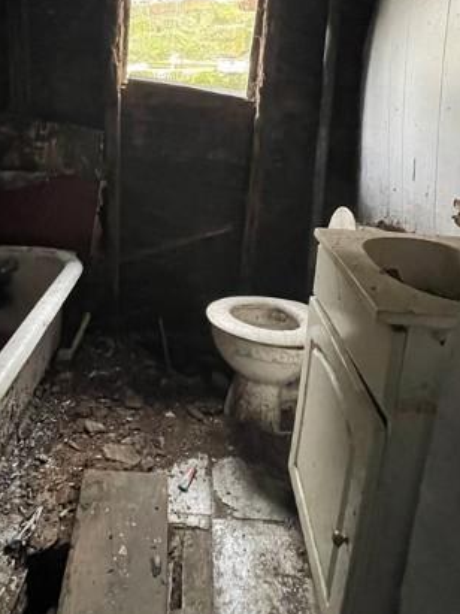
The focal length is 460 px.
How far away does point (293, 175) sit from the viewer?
2597mm

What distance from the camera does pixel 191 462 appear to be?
2017mm

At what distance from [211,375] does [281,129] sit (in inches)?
54.7

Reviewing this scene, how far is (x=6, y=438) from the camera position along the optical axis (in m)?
1.74

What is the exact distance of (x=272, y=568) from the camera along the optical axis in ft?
5.46

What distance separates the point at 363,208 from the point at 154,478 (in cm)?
158

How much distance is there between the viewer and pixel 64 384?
89.7 inches

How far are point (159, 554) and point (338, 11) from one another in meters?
2.47

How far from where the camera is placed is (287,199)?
2.65 m

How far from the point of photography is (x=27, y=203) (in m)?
2.36

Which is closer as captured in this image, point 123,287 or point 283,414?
point 283,414

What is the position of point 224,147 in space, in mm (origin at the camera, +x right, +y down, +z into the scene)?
(-31, -918, 2515)

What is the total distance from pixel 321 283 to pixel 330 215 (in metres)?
1.36

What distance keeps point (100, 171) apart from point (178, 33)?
90 centimetres

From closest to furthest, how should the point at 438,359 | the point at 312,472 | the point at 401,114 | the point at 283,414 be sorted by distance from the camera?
the point at 438,359
the point at 312,472
the point at 401,114
the point at 283,414

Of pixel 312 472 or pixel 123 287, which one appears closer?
pixel 312 472

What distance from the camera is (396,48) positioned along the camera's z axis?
1.89m

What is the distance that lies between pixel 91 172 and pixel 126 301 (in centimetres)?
82

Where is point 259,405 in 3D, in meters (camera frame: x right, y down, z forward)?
(0.11, 0.39, 2.18)

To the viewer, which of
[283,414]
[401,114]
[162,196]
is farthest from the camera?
[162,196]

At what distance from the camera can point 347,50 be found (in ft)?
7.69

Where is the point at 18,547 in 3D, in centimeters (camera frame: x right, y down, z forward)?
(-66, 71, 154)
